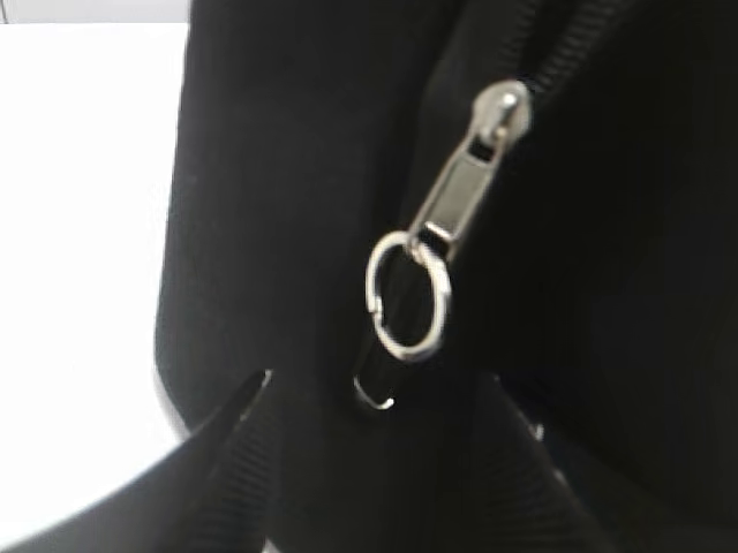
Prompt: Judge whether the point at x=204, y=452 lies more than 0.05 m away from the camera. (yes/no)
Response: yes

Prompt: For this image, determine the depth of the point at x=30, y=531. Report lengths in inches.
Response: ~6.2 in

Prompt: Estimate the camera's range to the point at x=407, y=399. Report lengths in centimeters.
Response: ~12.2 cm

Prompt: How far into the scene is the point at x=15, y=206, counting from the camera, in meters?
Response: ~0.248 m

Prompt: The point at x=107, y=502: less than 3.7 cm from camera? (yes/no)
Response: no

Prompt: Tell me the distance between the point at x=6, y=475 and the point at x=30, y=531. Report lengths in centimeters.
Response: ~2.0 cm

